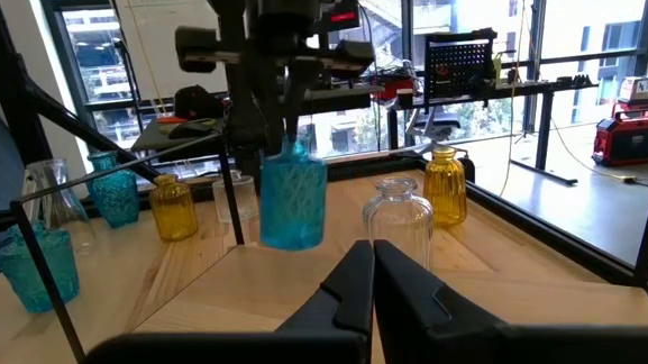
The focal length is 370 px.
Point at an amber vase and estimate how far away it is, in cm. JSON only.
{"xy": [170, 198], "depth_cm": 56.2}
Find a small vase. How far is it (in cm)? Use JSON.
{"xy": [112, 188], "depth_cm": 61.7}
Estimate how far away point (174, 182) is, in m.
0.577
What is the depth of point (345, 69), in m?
0.382
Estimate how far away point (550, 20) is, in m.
3.755
